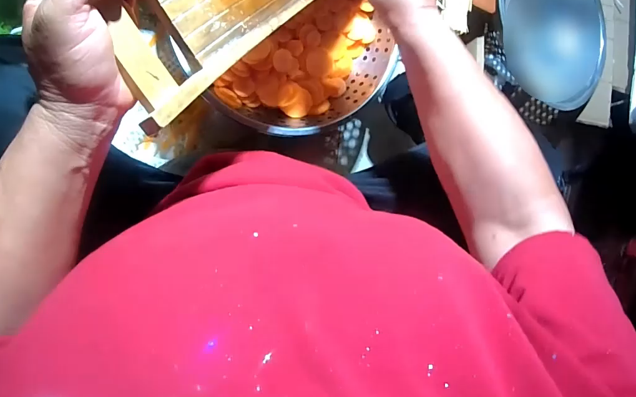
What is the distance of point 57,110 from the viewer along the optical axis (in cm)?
16.9

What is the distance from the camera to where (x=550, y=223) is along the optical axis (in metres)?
0.254

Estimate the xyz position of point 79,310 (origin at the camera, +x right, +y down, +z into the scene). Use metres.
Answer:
(-0.129, 0.064, 0.174)

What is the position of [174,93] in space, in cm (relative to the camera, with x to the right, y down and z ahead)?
(-8.5, -6.1, 21.1)

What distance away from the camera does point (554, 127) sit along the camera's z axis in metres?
0.814

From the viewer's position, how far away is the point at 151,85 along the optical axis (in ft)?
0.681

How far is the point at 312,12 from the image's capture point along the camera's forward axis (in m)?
0.496

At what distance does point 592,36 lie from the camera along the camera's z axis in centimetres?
64.7

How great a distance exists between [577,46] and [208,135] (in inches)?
32.40

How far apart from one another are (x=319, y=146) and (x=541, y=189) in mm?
569

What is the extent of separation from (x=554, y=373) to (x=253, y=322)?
0.149 metres

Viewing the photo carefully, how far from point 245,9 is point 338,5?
0.991 feet

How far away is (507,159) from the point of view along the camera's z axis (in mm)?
275

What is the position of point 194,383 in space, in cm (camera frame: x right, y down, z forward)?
(-5.3, 8.1, 14.7)

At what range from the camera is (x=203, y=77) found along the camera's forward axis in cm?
22.4

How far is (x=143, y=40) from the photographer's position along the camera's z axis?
0.202 metres

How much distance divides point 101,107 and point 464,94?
262 millimetres
